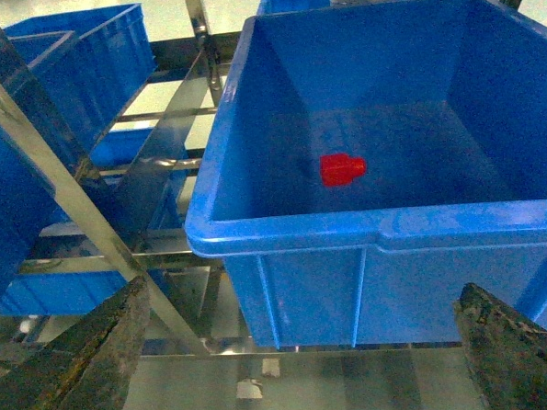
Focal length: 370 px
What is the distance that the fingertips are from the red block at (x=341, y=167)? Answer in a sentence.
The Euclidean distance from the gripper fingertips to the red block at (x=341, y=167) is 41.8cm.
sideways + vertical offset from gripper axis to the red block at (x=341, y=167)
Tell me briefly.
You'd move 8.3cm right and 13.7cm down.
